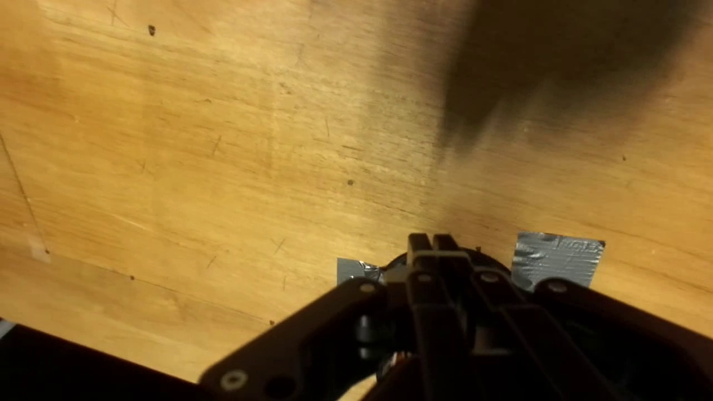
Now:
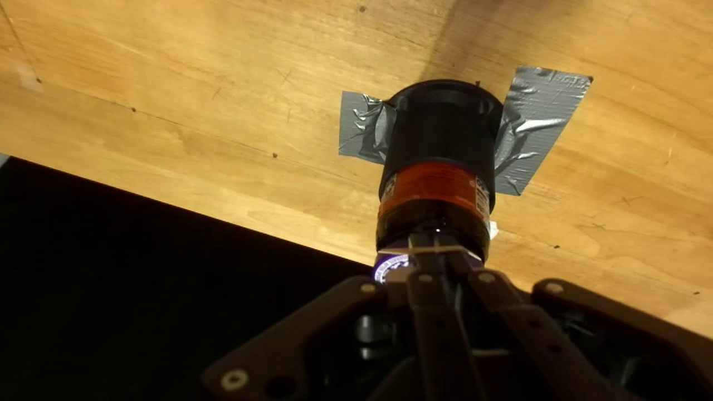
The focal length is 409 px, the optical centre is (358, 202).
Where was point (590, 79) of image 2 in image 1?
[602, 243]
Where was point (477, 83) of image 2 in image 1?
[477, 249]
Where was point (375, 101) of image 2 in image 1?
[372, 268]
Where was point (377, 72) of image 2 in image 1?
[371, 240]
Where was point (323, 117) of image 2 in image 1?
[319, 283]
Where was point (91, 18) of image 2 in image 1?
[98, 197]
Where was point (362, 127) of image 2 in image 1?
hidden
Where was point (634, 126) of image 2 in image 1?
[667, 291]
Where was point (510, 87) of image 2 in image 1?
[514, 252]
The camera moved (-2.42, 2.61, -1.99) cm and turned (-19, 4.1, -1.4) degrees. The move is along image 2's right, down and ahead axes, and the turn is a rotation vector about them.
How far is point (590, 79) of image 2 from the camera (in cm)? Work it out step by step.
Match in image 1: (602, 243)
Lens distortion: small
Corrected for the turn = (602, 243) rotated by (19, -4.1, 1.4) degrees = (569, 112)
Shift in y = 112 - 79 = 33 px
Pixels from centre = 112 - 202 = -90 px
Depth = (focal length * move down - pixels from centre * move ahead) / shift = (409 * 2.61 - (-90) * (-1.99)) / 33 = (1067.49 - 179.1) / 33 = 888.39 / 33 = 26.9 cm
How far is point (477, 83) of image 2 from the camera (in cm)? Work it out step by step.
Match in image 1: (477, 249)
Lens distortion: small
Corrected for the turn = (477, 249) rotated by (19, -4.1, 1.4) degrees = (448, 115)
Shift in y = 115 - 83 = 32 px
Pixels from centre = 115 - 202 = -87 px
Depth = (focal length * move down - pixels from centre * move ahead) / shift = (409 * 2.61 - (-87) * (-1.99)) / 32 = (1067.49 - 173.13) / 32 = 894.36 / 32 = 27.9 cm
